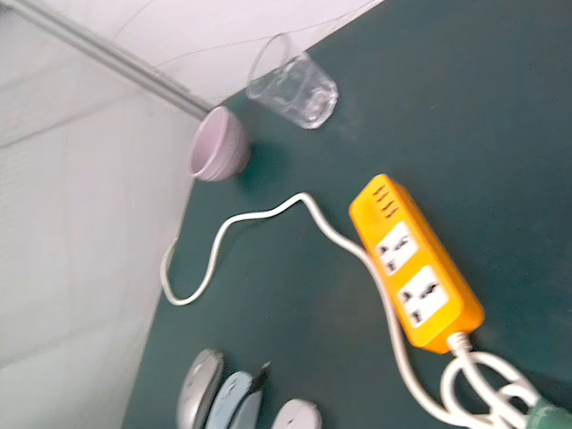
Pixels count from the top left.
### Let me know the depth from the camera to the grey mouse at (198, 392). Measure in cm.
51.4 centimetres.

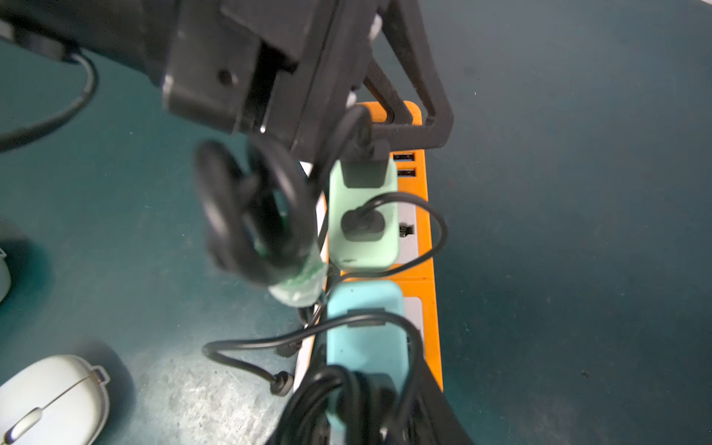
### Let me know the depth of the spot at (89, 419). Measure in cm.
13.8 centimetres.

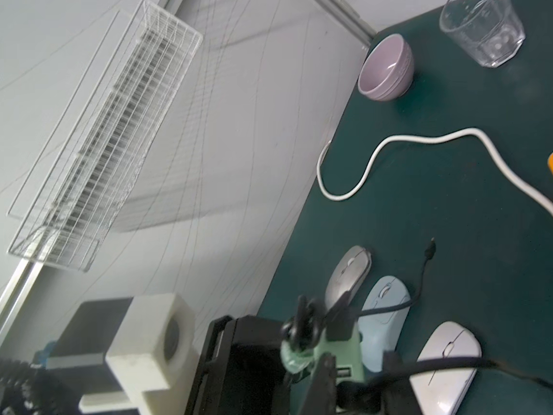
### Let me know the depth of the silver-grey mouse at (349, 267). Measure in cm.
49.3 centimetres.

